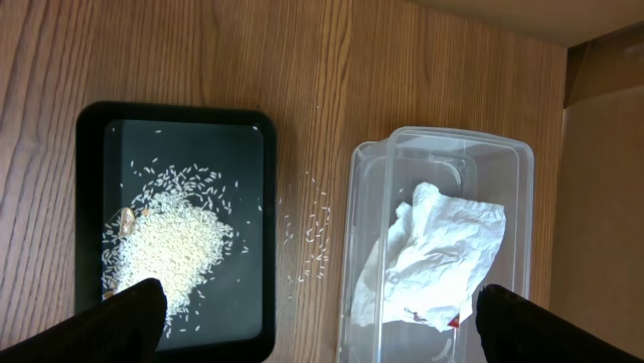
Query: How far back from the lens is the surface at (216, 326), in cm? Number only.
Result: 37.0
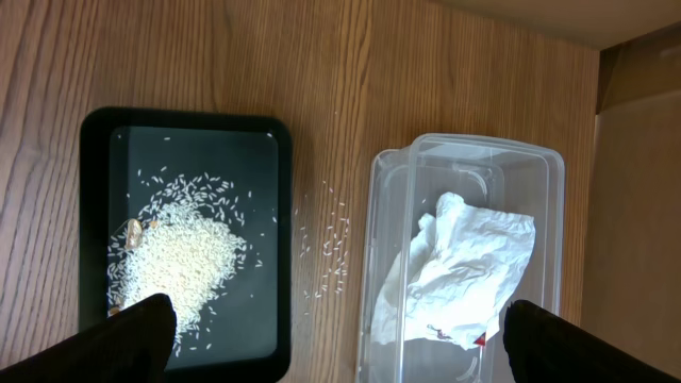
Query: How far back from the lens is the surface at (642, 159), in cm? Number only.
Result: 48.6
